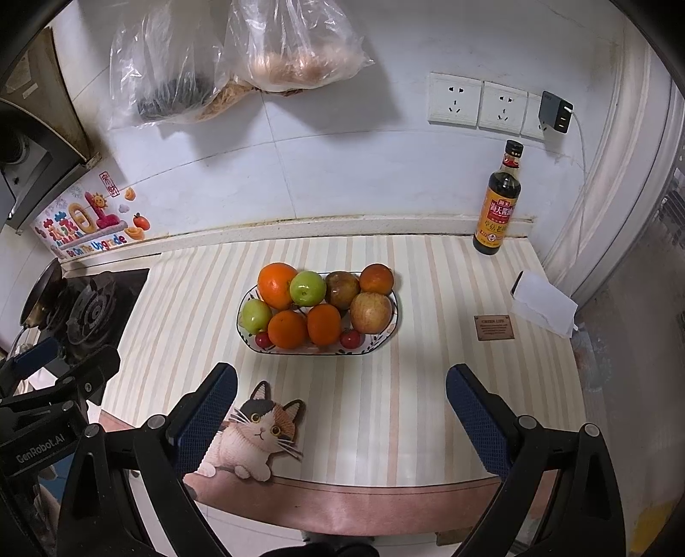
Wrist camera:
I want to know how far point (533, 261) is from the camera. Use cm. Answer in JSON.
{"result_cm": 47}
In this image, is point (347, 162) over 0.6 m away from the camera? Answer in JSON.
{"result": false}
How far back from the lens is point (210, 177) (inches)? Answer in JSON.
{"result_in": 18}
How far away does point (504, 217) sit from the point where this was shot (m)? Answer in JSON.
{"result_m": 0.41}
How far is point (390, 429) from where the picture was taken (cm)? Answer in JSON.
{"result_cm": 33}
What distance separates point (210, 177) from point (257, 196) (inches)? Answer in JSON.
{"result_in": 4}
